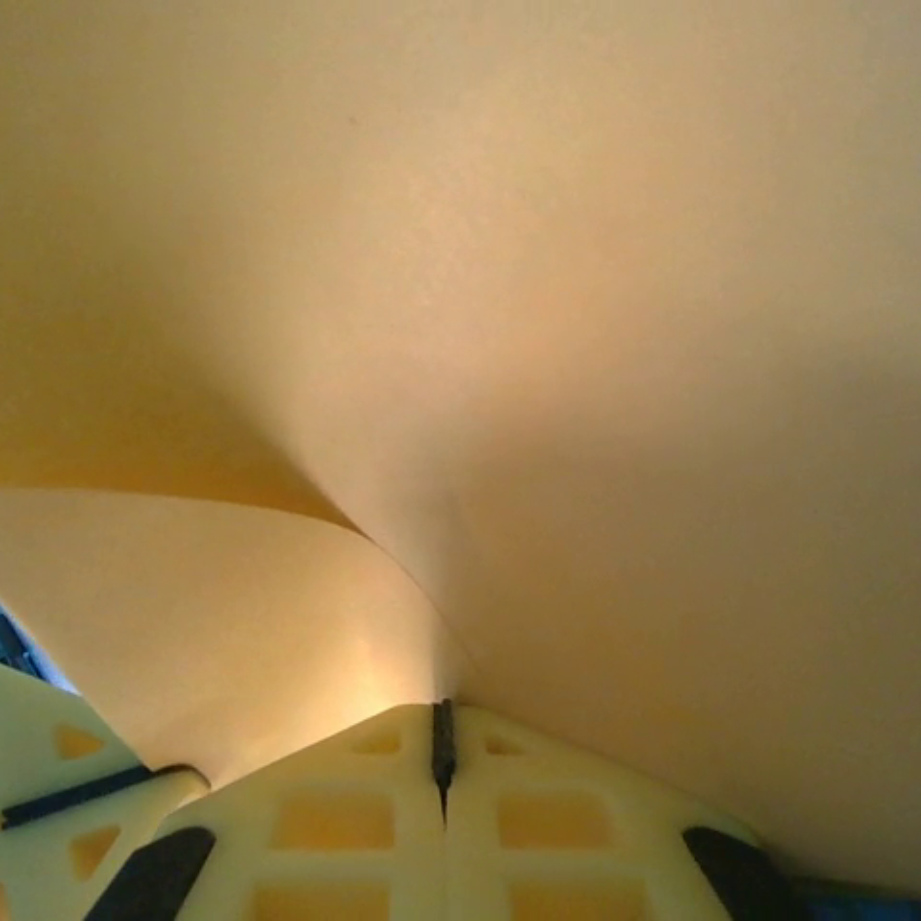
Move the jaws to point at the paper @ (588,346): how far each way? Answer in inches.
right: 0.4 in, then up: 2.1 in

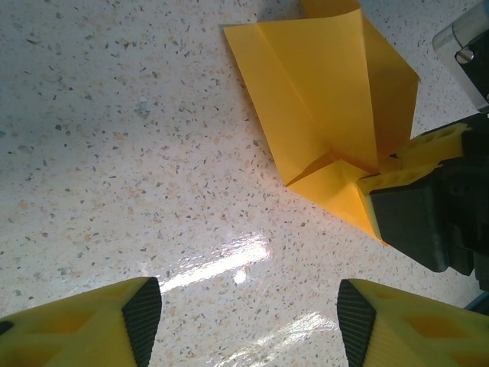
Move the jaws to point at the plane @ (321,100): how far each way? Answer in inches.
right: 1.7 in, then up: 1.4 in

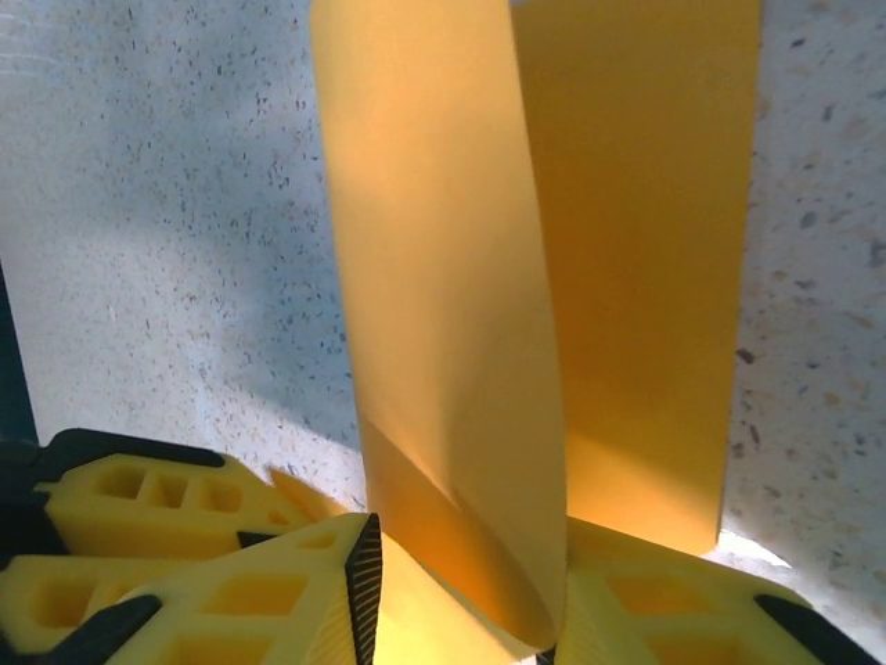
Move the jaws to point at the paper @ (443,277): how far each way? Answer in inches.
left: 0.1 in, then up: 1.6 in

